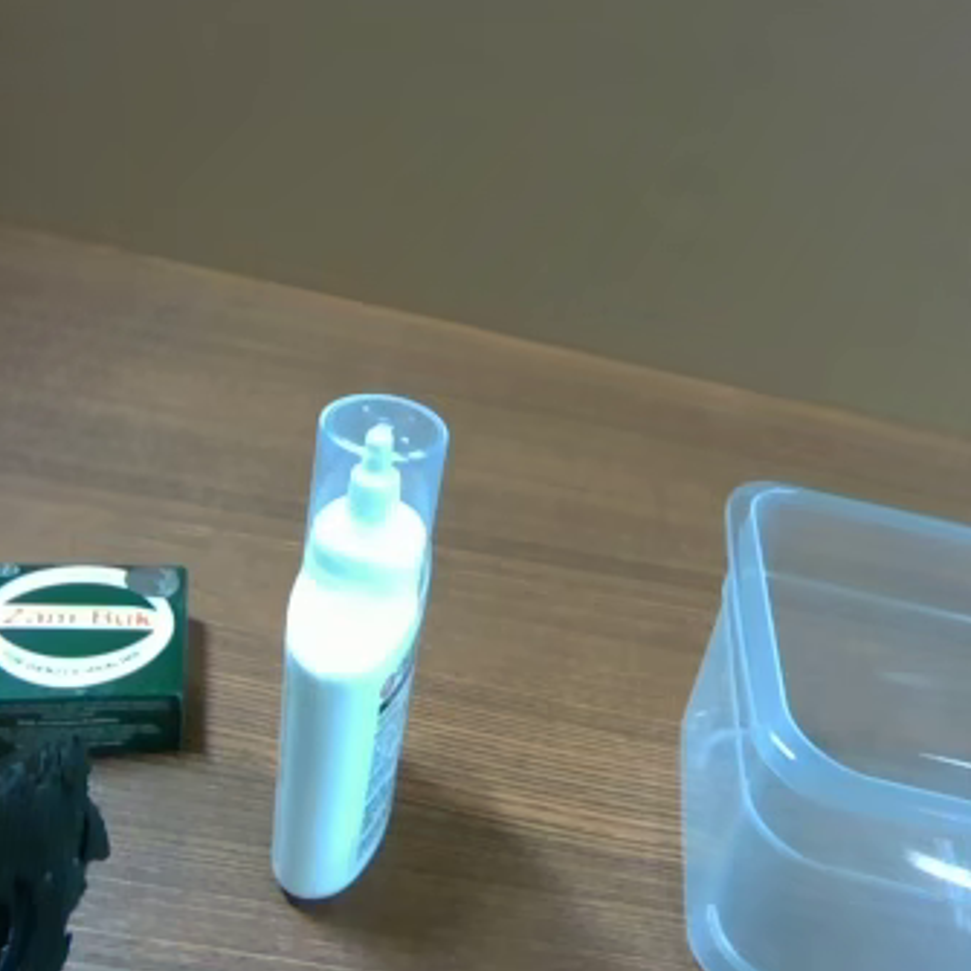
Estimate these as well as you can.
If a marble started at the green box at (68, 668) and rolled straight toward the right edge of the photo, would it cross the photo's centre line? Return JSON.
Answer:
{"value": "yes"}
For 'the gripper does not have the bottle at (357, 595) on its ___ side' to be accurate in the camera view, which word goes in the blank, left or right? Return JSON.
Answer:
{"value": "right"}
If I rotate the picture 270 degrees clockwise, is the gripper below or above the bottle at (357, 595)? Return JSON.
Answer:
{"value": "above"}
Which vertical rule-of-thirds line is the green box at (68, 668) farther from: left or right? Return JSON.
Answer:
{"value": "right"}
